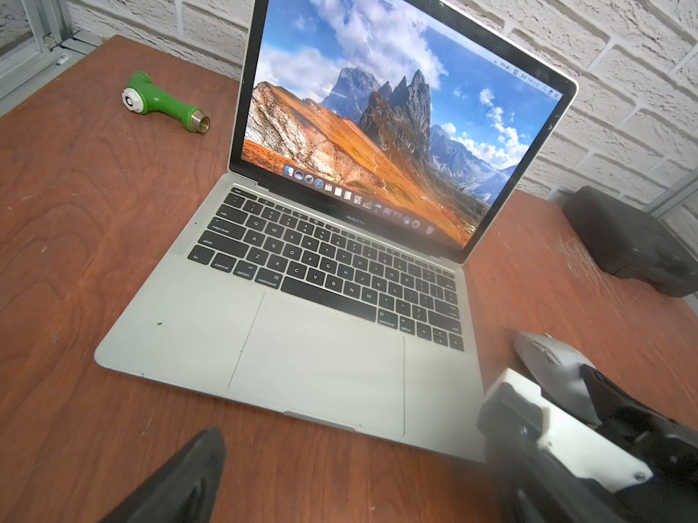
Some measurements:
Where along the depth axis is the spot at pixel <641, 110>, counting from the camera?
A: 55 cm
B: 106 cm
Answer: A
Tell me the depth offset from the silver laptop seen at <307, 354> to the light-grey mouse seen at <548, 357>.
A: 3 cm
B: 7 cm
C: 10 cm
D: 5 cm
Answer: D
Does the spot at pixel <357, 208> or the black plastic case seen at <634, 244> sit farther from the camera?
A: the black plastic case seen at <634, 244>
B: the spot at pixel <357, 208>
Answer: A
